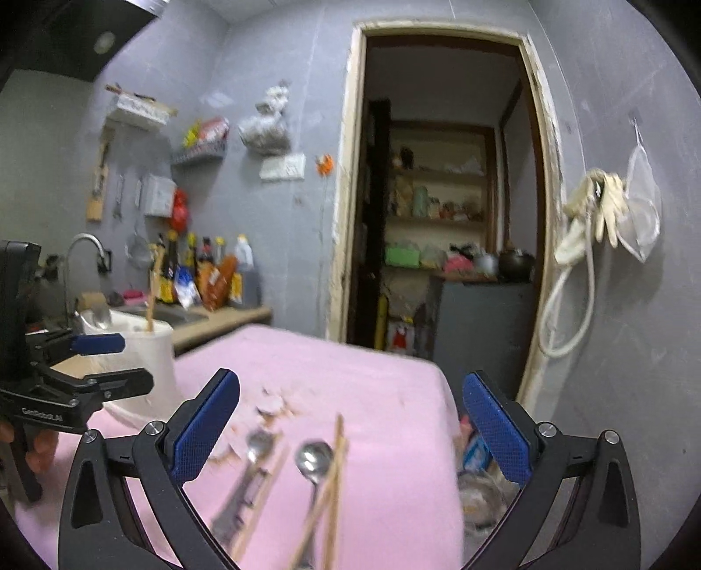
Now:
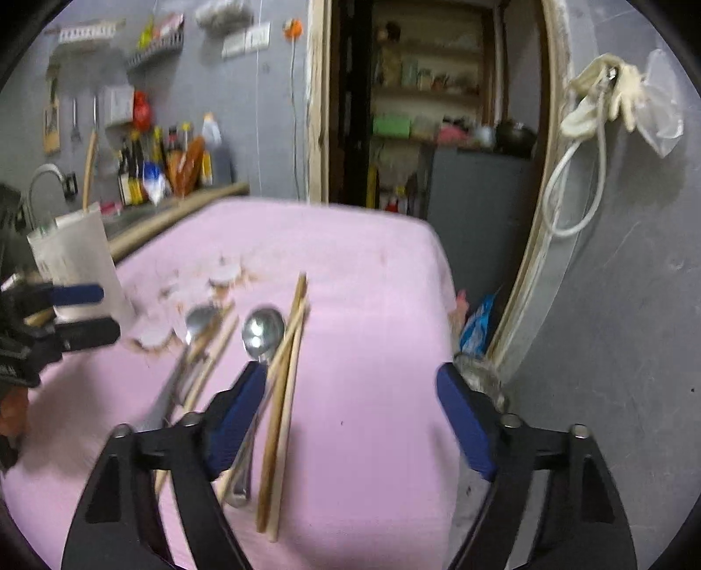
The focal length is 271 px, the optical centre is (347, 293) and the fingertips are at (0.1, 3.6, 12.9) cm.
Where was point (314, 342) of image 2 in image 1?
[355, 469]
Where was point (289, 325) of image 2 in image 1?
[334, 455]
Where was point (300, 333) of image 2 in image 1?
[344, 461]
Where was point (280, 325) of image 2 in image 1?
[330, 456]
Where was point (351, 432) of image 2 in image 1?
[387, 541]
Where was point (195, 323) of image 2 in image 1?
[255, 445]
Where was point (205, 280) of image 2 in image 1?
[253, 407]
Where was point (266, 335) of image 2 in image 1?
[319, 462]
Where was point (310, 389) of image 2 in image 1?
[356, 504]
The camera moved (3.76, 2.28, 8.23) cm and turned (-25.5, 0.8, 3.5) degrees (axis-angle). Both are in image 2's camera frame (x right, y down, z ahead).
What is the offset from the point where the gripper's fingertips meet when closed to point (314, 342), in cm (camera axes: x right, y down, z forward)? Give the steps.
Match in image 1: (355, 469)
Lens distortion: too large to triangulate
Depth ≈ 21.2 cm
Right of the camera ≈ -2.6 cm
Down from the camera ≈ 4.0 cm
Offset = (right, down, depth) - fingertips = (-2.6, 4.0, 21.2) - (0.1, 3.6, 12.9) = (-2.7, 0.4, 8.3) cm
Between the fingers? no
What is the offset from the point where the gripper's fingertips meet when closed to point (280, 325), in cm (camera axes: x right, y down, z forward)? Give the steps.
Match in image 1: (330, 456)
Lens distortion: significant, but it mostly cancels in the depth
Corrected for the turn = (330, 456) rotated by (25.5, -0.8, -3.5) degrees = (334, 320)
Disparity in x = 334 - 280 = 54 px
Pixels from centre = 334 - 347 = -13 px
Depth = (focal length · move right - pixels from centre · move ahead) / disparity = (271 · 3.76 - (-13) · 8.23) / 54 = (1018.96 - (-106.99)) / 54 = 1125.95 / 54 = 20.9 cm
Right of the camera ≈ -5.3 cm
Down from the camera ≈ 2.6 cm
Offset = (right, down, depth) - fingertips = (-5.3, 2.6, 20.9) - (0.1, 3.6, 12.9) = (-5.4, -1.0, 8.0) cm
Between the fingers? no
